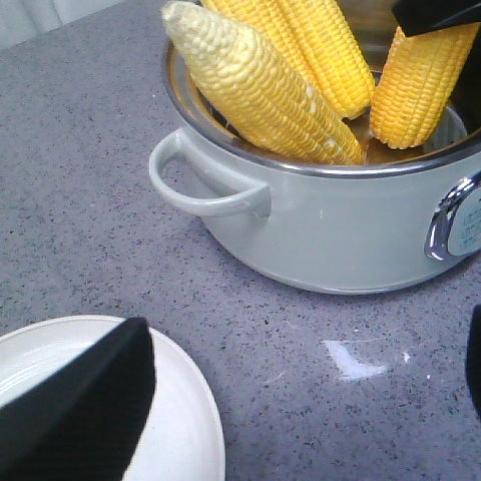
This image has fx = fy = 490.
### With sorted(objs, key=lambda o: -o.x), would the corn appear before or after a detection at the image's centre column?
before

### Poking the corn so it moves toward the image's vertical centre line: right or left side?
right

